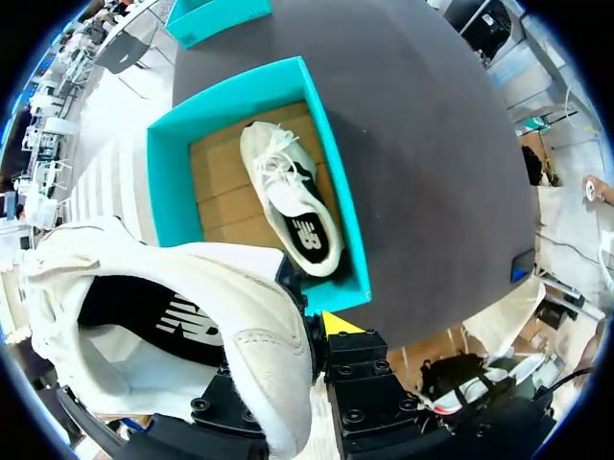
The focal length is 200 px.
Query: Let me know whether pixel x=417, y=314 is farther from the camera than 70 cm.
Result: no
Query: Q: distance between pixel x=337, y=243 and pixel x=353, y=113?
Result: They're about 27.2 cm apart.
Query: Please report the distance between the lens and pixel x=342, y=313.
Result: It's roughly 39.9 cm from the lens.
Query: For this image, is pixel x=391, y=394 less than 8 cm away from the camera?
Result: yes
Query: Depth-wise, which is further back, pixel x=337, y=243 or pixel x=443, y=203?
Result: Pixel x=443, y=203 is the farther one.
Query: Looking at this photo, what's the depth of pixel x=353, y=113?
Result: The depth is 35.1 cm.
Query: i need the depth for pixel x=402, y=316
Result: Pixel x=402, y=316 sits about 39.0 cm away.
